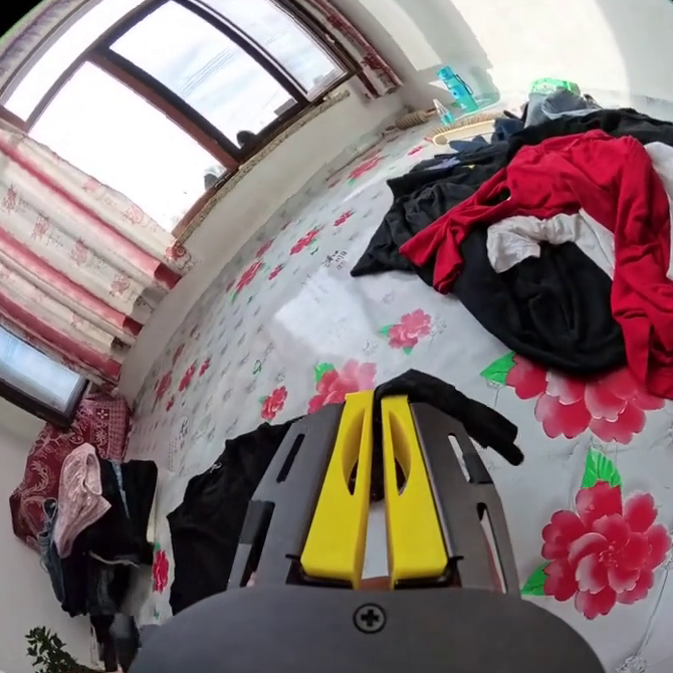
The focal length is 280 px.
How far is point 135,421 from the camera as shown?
6.976 ft

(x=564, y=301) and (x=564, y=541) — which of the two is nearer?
(x=564, y=541)

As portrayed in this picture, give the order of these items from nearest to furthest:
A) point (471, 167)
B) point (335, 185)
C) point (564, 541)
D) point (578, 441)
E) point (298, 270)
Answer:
1. point (564, 541)
2. point (578, 441)
3. point (471, 167)
4. point (298, 270)
5. point (335, 185)

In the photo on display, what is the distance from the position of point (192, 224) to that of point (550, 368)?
7.837 ft

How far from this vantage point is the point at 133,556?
2.553ft

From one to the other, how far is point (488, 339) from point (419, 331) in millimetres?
164

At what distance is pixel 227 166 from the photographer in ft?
7.009

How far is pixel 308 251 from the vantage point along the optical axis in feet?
4.532

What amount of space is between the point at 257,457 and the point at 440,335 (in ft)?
1.851

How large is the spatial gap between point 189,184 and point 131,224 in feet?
2.168

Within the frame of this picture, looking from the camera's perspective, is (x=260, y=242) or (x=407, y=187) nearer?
(x=407, y=187)

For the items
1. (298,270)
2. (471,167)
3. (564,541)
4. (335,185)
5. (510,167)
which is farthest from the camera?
(335,185)

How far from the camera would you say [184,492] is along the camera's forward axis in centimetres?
90.0

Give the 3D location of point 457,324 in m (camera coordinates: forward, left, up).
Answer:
(0.569, -0.255, 0.032)

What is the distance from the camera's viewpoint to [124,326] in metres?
2.042

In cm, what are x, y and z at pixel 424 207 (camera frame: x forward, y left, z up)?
(84.4, -27.0, 42.2)

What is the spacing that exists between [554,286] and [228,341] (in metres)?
1.359

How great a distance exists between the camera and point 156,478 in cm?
107.7

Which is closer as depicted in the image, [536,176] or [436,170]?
[536,176]

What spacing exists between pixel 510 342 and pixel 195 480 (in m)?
1.034

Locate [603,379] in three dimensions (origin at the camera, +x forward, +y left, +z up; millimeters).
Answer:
(317, -417, -42)

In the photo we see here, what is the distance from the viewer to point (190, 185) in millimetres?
2146

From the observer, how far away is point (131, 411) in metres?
2.315
